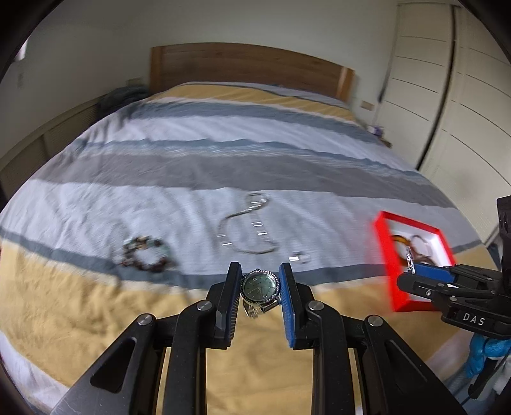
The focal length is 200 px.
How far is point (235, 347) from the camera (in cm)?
17.0
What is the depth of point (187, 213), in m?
0.306
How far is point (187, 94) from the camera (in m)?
1.058
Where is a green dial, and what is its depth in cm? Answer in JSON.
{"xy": [259, 285], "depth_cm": 10.5}
